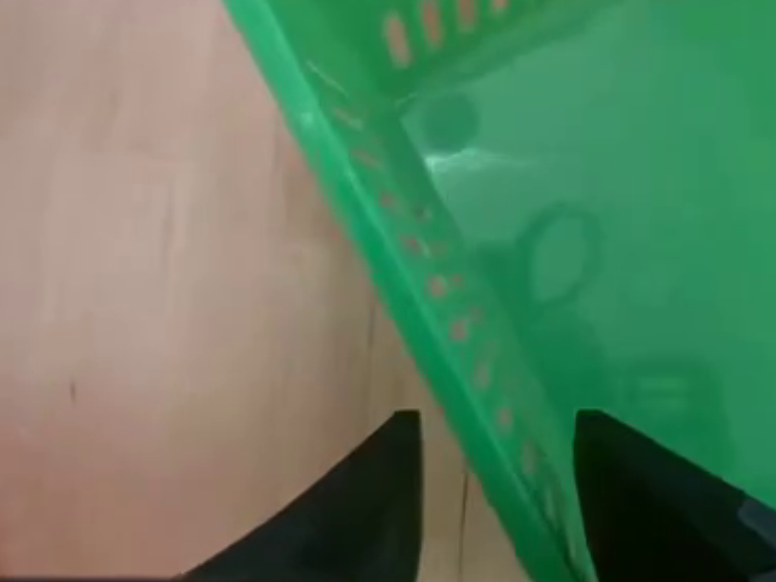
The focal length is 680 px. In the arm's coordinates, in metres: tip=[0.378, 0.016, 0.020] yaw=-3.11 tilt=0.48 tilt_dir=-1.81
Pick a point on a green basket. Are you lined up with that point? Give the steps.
Green basket: at (714, 165)
Spot straight below the gripper: (511, 435)
Offset right in the image ≈ 0.045 m
Offset up in the image ≈ 0.052 m
Image right, in the arm's axes = (cos(yaw), sin(yaw)) = (cos(-3.11), sin(-3.11)) = (-1.000, -0.032)
Image up, in the arm's axes = (-sin(yaw), cos(yaw)) = (0.032, -1.000)
Move = offset right × image right + offset up × image up = 0.045 × (-1.000, -0.032) + 0.052 × (0.032, -1.000) = (-0.043, -0.053) m
Target = tip + move = (0.378, 0.016) + (-0.043, -0.053) = (0.335, -0.037) m
Length of the move = √((-0.043)² + (-0.053)²) = 0.068 m
Lined up (within 0.02 m)? 0.068 ≥ 0.02, so no
